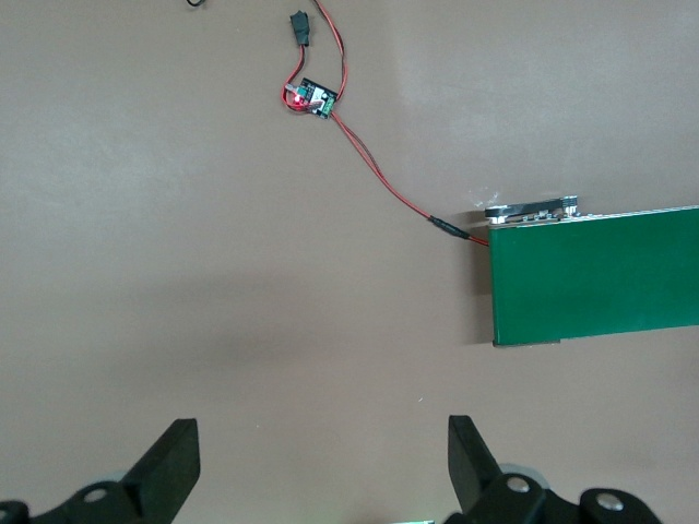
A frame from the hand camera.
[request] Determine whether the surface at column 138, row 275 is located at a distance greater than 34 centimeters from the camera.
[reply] Yes.
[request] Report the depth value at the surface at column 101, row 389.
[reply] 63.5 centimeters.
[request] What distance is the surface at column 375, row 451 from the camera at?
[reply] 64.4 centimeters.
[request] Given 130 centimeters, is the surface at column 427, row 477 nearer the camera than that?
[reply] Yes.
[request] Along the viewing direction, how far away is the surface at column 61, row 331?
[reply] 61.9 centimeters.
